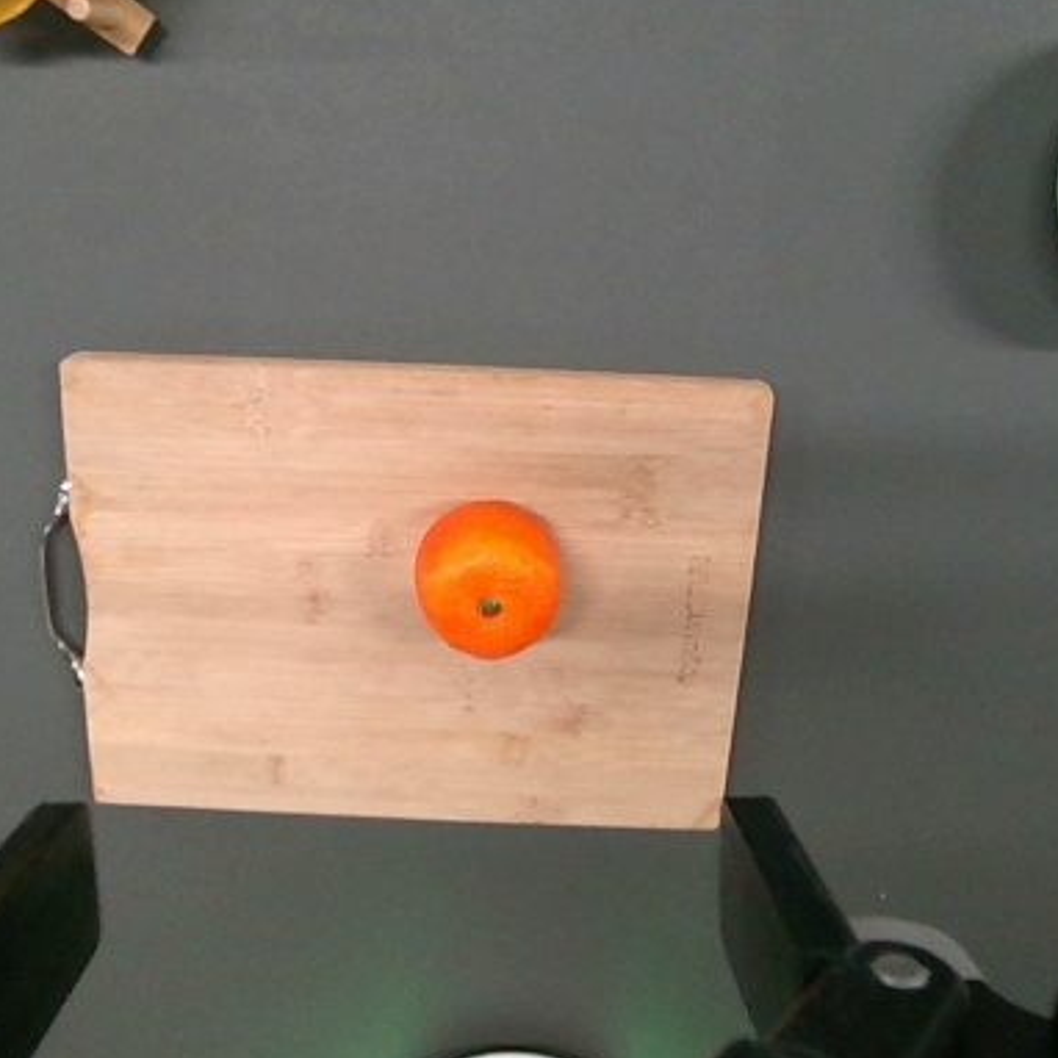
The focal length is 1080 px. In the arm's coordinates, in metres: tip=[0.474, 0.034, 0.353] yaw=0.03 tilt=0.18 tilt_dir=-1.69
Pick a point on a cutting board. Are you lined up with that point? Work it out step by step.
Cutting board: pixel (270, 671)
Spot straight below the gripper: (476, 401)
Error right in the picture ~ -0.107 m
Error up in the picture ~ -0.138 m
Picture right, in the arm's axes = (cos(yaw), sin(yaw)) = (cos(0.03), sin(0.03)) = (1.000, 0.030)
Picture up, in the arm's axes = (-sin(yaw), cos(yaw)) = (-0.030, 1.000)
Move = error right * picture right + error up * picture up = -0.107 * (1.000, 0.030) + (-0.138) * (-0.030, 1.000) = (-0.103, -0.141) m
New position = tip + move = (0.474, 0.034) + (-0.103, -0.141) = (0.371, -0.107) m
Distance to move = sqrt((-0.103)**2 + (-0.141)**2) = 0.175 m
Lined up (within 0.02 m)? 0.175 >= 0.02, so no
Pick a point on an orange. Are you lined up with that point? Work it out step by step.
Orange: pixel (486, 560)
Spot straight below the gripper: (476, 401)
Error right in the picture ~ 0.004 m
Error up in the picture ~ -0.058 m
Picture right, in the arm's axes = (cos(yaw), sin(yaw)) = (cos(0.03), sin(0.03)) = (1.000, 0.030)
Picture up, in the arm's axes = (-sin(yaw), cos(yaw)) = (-0.030, 1.000)
Move = error right * picture right + error up * picture up = 0.004 * (1.000, 0.030) + (-0.058) * (-0.030, 1.000) = (0.006, -0.058) m
New position = tip + move = (0.474, 0.034) + (0.006, -0.058) = (0.480, -0.024) m
Distance to move = sqrt(0.006**2 + (-0.058)**2) = 0.058 m
Lined up (within 0.02 m)? 0.058 >= 0.02, so no
